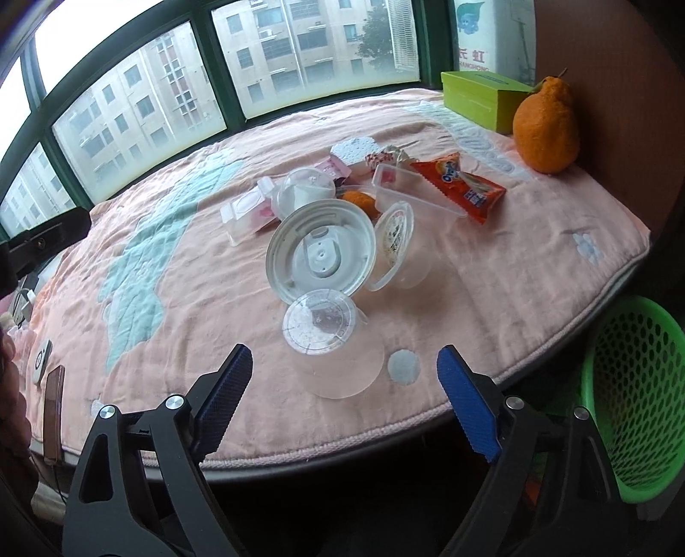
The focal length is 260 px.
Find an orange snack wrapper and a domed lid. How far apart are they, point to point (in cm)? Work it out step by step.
Orange snack wrapper: pixel (463, 184), depth: about 21.9 cm
Domed lid: pixel (306, 189), depth: about 24.7 cm
Gap in the image plane: about 14.8 cm
Depth gap = 24.7 - 21.9 = 2.8 cm
Total distance = sqrt(gap in the image plane^2 + depth gap^2) = sqrt(14.8^2 + 2.8^2) = 15.1 cm
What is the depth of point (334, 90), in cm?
63.3
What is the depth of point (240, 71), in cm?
50.6
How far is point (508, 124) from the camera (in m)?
0.34
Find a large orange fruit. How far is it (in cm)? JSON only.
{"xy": [546, 124], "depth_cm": 21.9}
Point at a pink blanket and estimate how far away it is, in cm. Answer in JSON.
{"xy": [492, 274], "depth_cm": 19.3}
